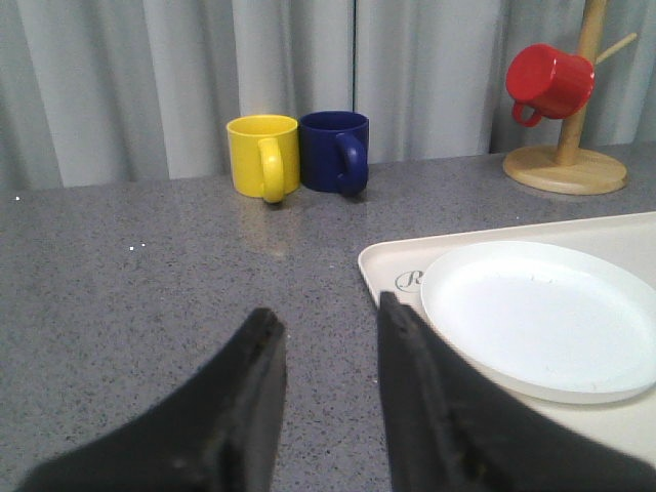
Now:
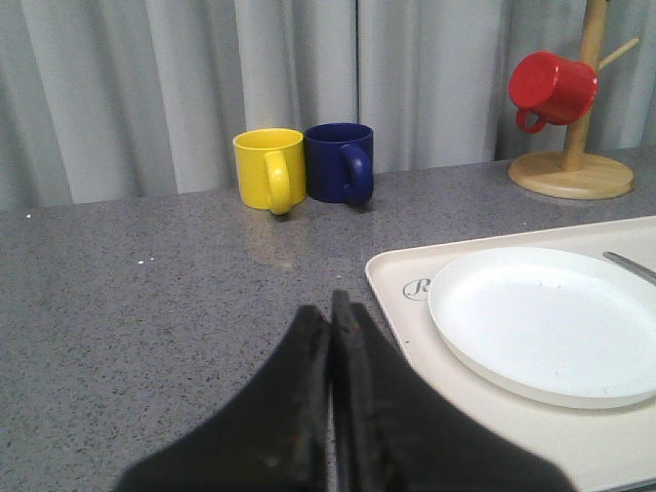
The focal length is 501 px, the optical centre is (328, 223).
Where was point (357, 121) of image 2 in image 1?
[352, 110]
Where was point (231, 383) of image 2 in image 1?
hidden
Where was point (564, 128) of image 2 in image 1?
[559, 122]
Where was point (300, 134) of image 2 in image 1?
[295, 121]
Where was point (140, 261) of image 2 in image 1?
[131, 247]
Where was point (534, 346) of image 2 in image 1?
[525, 340]
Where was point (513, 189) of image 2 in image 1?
[506, 182]
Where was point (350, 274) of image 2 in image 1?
[342, 264]
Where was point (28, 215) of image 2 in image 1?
[17, 198]
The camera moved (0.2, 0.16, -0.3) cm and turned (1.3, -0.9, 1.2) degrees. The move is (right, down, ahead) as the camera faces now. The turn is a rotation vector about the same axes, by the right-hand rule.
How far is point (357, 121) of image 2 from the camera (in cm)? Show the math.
In image 1: (352, 110)
Lens distortion: small
Corrected for the turn = (352, 110) rotated by (-1.3, 0.9, -1.2) degrees = (358, 121)
Disparity in x = 358 - 357 = 1 px, too small to triangulate
Depth by eye: about 69.5 cm
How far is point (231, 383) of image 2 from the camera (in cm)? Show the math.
In image 1: hidden, so can't triangulate
Depth by eye: about 36.1 cm
